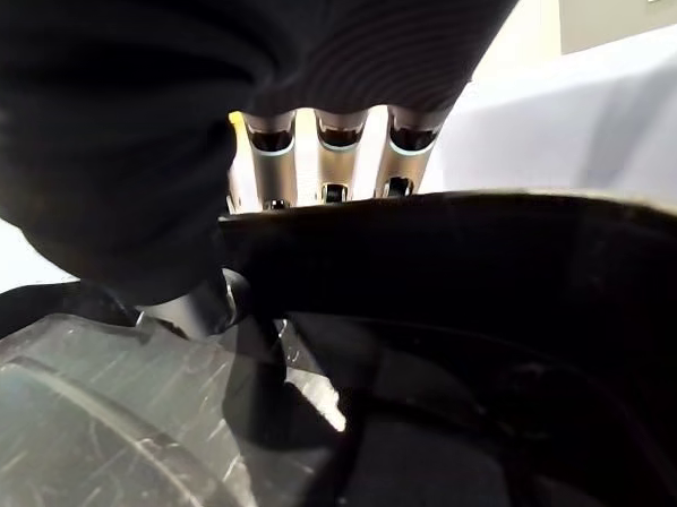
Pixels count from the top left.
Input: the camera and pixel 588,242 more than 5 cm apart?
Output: yep
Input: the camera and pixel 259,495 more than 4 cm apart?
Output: yep
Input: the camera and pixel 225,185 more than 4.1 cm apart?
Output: yep
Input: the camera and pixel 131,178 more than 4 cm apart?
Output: yep
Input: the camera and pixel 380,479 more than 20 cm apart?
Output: nope
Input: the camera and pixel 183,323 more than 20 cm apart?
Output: nope
